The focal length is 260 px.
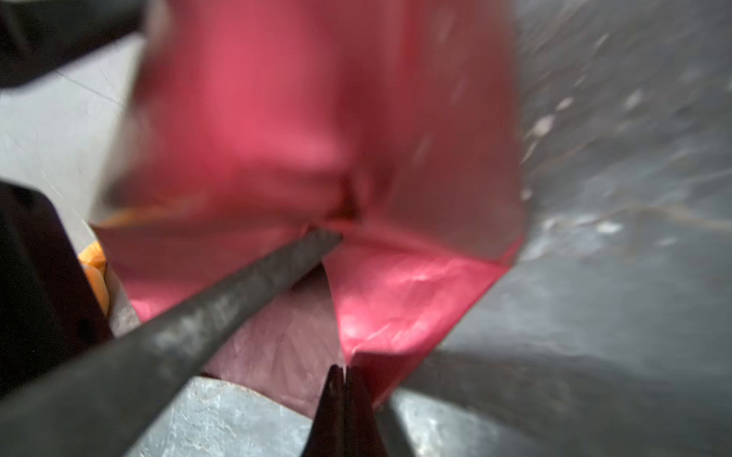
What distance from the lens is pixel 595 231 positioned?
0.073 metres

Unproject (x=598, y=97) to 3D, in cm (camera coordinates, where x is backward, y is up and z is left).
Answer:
(-7.9, 3.5, -6.5)

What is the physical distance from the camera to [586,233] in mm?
74

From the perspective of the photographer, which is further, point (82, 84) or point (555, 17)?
point (82, 84)

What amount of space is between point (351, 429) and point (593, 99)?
4.24 inches

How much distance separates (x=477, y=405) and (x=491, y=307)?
2.6 centimetres

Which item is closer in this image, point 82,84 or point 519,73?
point 519,73

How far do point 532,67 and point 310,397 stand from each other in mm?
143

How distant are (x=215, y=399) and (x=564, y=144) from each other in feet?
0.667

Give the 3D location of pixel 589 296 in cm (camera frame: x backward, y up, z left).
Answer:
(-7.0, -1.6, -5.6)

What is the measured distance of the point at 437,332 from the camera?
87 millimetres

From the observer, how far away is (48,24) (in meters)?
0.072

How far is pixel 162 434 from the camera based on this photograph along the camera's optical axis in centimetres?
17.9

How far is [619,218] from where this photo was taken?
71 millimetres

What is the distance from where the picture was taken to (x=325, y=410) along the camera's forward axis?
2.77 inches

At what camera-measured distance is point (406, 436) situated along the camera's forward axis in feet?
0.285

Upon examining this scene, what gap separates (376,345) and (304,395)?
1.77 inches

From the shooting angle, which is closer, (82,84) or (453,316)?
(453,316)

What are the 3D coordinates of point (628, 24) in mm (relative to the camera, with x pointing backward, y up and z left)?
(-79, 53, -73)

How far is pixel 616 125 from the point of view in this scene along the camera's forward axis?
7.5cm
